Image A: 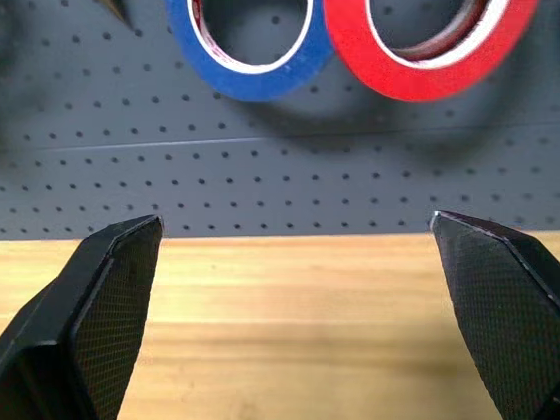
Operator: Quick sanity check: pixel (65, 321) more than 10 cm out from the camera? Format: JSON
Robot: {"result": false}
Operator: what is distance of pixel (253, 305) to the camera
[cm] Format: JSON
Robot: {"result_cm": 29.6}
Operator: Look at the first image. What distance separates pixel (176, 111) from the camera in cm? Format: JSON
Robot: {"result_cm": 30.2}
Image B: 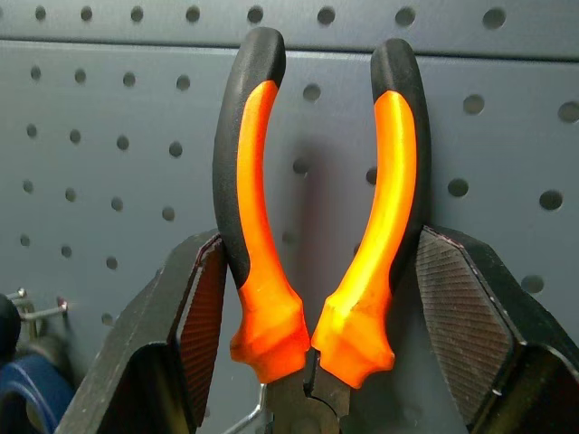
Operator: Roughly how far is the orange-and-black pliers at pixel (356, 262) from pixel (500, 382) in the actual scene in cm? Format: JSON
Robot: {"result_cm": 3.8}
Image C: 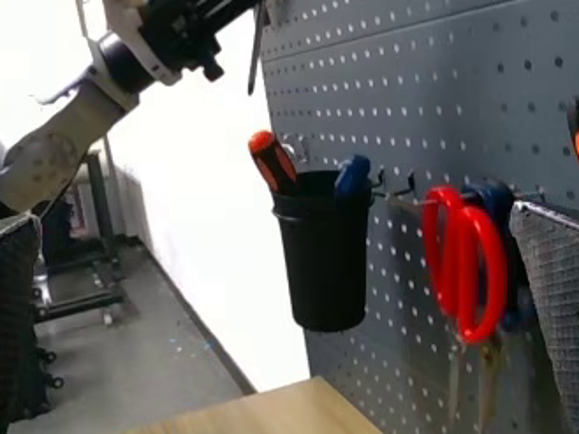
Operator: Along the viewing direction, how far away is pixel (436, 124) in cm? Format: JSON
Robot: {"result_cm": 48.7}
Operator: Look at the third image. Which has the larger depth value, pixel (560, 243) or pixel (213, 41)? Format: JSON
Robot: {"result": "pixel (213, 41)"}
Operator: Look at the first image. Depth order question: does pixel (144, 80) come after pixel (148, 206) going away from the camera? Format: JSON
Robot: {"result": false}
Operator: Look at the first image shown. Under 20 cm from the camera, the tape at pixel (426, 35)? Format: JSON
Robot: {"result": false}
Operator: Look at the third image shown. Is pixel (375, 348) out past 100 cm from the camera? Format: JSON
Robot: {"result": false}
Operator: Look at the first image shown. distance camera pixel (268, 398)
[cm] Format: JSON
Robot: {"result_cm": 23.6}
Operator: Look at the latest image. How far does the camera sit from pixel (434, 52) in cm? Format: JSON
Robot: {"result_cm": 47.3}
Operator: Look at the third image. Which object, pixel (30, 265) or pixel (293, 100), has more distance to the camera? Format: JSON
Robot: {"result": "pixel (293, 100)"}
